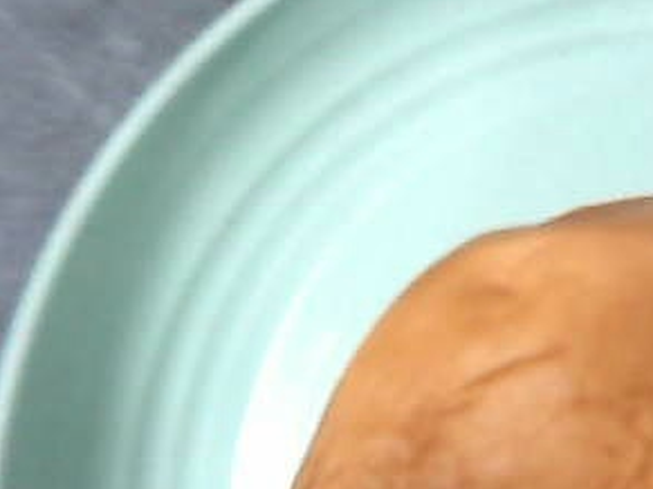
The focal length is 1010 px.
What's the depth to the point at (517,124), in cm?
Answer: 16.7 centimetres
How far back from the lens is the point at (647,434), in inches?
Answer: 3.1 inches
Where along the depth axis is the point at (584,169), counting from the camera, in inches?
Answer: 6.4 inches
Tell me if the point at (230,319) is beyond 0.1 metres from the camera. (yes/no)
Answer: Yes
